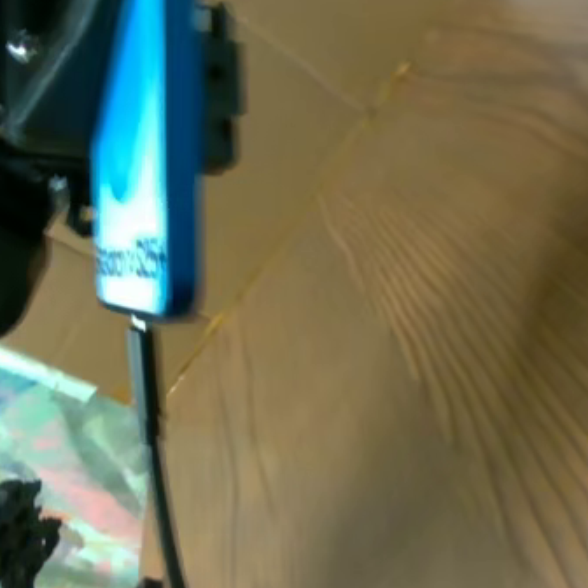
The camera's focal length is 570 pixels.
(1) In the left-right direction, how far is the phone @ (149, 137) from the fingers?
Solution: Measured sideways from the fingers, the position of the phone @ (149, 137) is 1.2 inches to the left.
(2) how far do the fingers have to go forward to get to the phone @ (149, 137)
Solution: Along the gripper's pointing direction, the phone @ (149, 137) lies ahead of the fingertips by 1.7 inches.
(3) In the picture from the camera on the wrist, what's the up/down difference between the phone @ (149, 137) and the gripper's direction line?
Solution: The tool-frame vertical offset from the gripper line to the phone @ (149, 137) comes out to 2.1 inches up.
